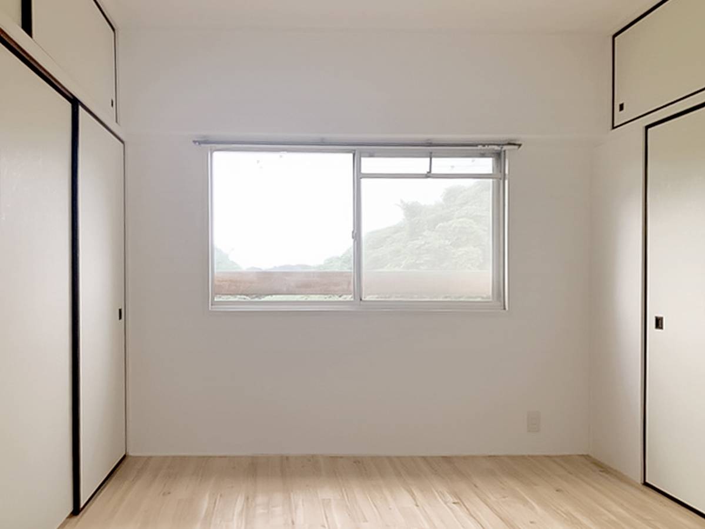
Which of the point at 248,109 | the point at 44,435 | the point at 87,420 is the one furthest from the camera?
the point at 248,109

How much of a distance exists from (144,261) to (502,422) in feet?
8.67

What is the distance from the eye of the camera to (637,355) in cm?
363

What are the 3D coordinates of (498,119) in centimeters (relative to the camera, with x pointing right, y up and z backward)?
(96, 95, -402)

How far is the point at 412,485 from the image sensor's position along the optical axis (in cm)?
358

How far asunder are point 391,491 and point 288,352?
1.15m

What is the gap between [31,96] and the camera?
251cm

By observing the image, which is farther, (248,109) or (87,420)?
(248,109)

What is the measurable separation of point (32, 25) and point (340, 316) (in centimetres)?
245

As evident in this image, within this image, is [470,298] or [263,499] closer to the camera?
[263,499]

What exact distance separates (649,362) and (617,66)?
190 centimetres

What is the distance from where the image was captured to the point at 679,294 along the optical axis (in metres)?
3.26

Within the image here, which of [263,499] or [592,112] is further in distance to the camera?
[592,112]

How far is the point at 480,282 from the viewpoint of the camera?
4.28 m

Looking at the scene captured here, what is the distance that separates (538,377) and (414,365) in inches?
33.7

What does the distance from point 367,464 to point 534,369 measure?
4.27 feet

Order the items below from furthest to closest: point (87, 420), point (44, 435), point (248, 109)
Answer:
point (248, 109), point (87, 420), point (44, 435)

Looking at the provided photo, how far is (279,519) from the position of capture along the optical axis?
3.07 meters

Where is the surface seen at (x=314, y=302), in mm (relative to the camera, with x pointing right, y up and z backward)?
(-258, -263, -4203)

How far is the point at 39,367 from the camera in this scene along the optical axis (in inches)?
103

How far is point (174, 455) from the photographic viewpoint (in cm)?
404

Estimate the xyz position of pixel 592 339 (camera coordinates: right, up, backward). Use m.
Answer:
(1.64, -0.51, -4.17)

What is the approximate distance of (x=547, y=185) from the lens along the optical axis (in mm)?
4199
